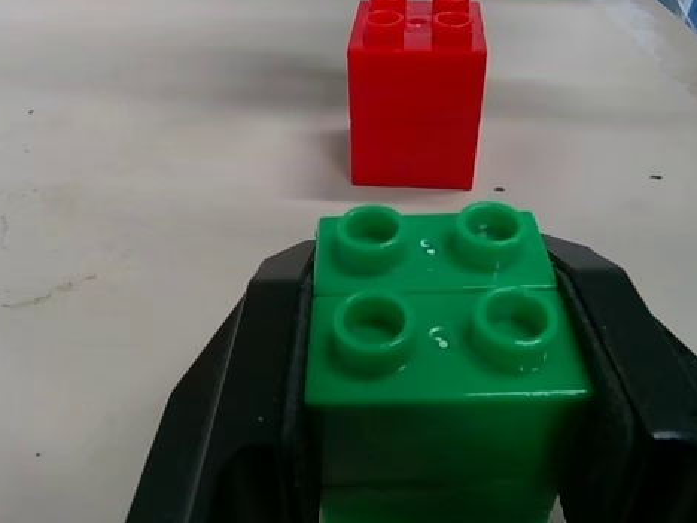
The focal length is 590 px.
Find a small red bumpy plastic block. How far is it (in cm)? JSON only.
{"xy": [416, 52], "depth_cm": 13.6}
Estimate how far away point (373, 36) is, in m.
0.138
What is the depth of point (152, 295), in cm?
12.7
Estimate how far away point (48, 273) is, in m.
0.132
